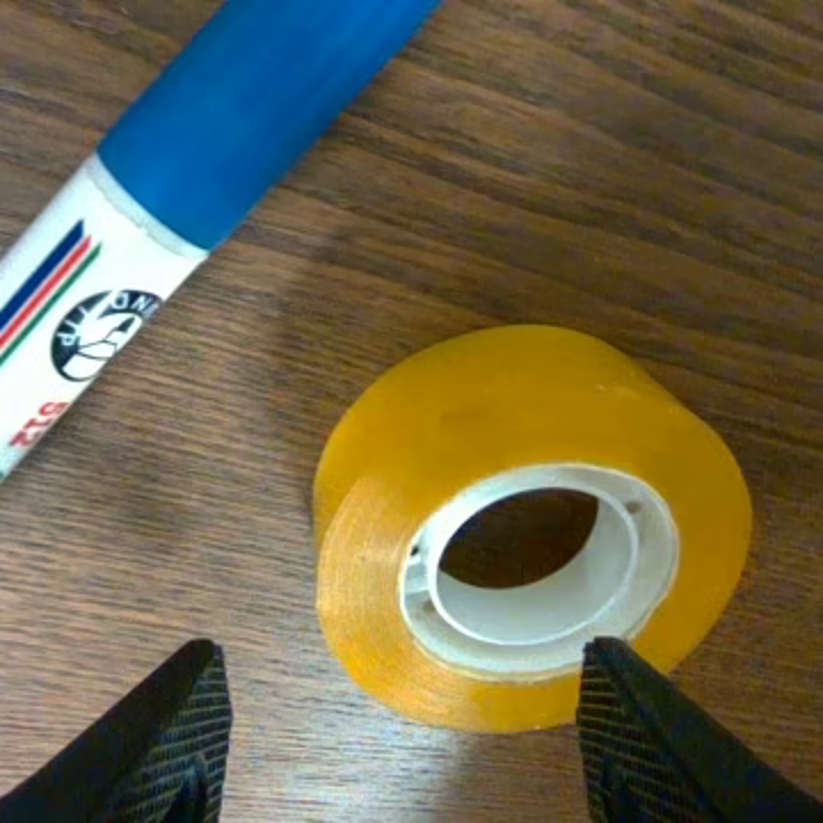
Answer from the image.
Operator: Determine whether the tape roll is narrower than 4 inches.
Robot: yes
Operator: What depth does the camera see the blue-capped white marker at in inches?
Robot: approx. 2.7 inches
